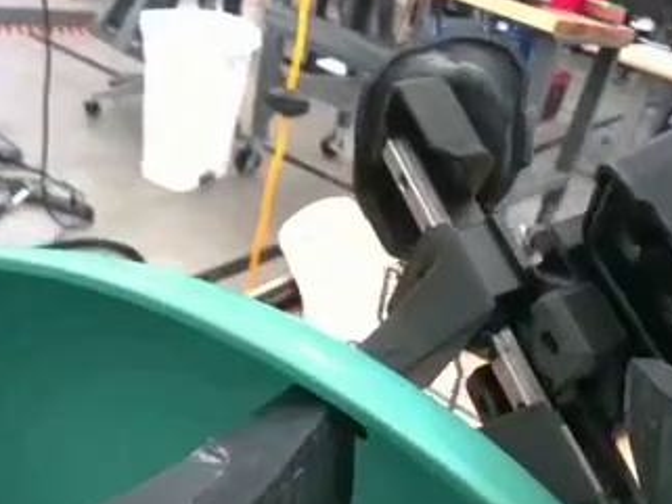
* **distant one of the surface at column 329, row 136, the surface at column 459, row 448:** the surface at column 329, row 136
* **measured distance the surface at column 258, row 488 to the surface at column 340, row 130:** 3.45 meters
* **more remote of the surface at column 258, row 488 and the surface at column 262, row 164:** the surface at column 262, row 164
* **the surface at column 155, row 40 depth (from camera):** 2.50 meters
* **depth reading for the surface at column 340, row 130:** 3.46 meters
